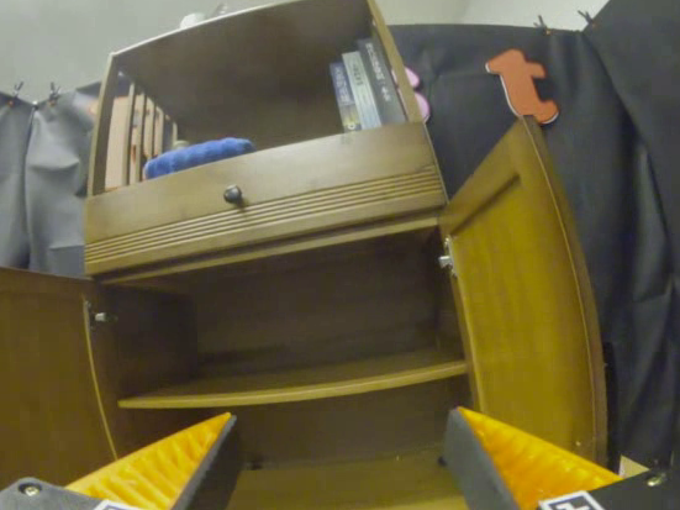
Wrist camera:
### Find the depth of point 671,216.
789 mm

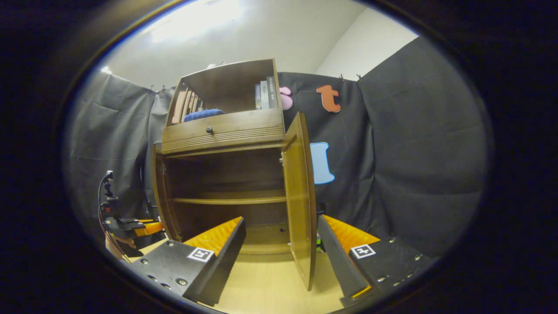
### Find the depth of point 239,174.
850 mm

